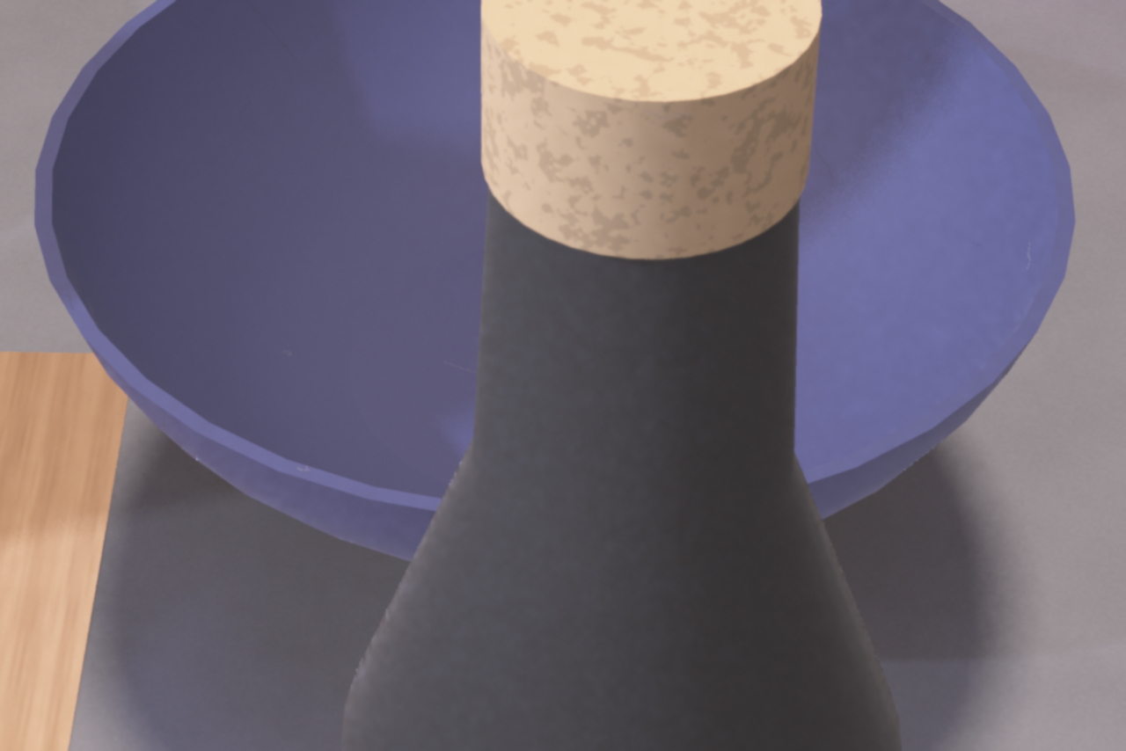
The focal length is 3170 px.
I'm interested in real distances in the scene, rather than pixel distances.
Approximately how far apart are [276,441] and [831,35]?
0.460 feet

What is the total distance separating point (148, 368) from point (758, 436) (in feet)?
0.89

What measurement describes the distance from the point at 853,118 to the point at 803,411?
6.7 cm

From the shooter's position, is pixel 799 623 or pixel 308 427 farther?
pixel 308 427

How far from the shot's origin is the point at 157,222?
0.59 metres

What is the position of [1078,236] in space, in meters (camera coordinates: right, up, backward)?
(0.103, 0.028, -0.632)

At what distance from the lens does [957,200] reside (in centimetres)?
59.3

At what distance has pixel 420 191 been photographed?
626 millimetres

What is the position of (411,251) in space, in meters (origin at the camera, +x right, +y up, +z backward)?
(-0.030, 0.024, -0.617)

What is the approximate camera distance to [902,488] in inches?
22.62

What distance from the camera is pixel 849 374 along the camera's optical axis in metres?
0.58

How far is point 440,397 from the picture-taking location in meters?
0.59

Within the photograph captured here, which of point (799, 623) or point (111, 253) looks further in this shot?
point (111, 253)

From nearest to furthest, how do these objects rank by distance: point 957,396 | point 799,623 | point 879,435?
1. point 799,623
2. point 957,396
3. point 879,435

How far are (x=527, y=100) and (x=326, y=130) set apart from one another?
352 mm

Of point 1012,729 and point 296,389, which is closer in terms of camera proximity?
point 1012,729

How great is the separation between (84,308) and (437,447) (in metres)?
0.08

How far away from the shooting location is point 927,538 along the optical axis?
565 mm

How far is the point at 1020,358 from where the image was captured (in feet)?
1.98

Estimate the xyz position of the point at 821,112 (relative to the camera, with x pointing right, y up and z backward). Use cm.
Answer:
(5.0, 5.1, -62.0)

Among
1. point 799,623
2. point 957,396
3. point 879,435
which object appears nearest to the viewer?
point 799,623

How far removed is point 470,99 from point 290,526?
111mm

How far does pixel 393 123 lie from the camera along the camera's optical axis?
2.062ft
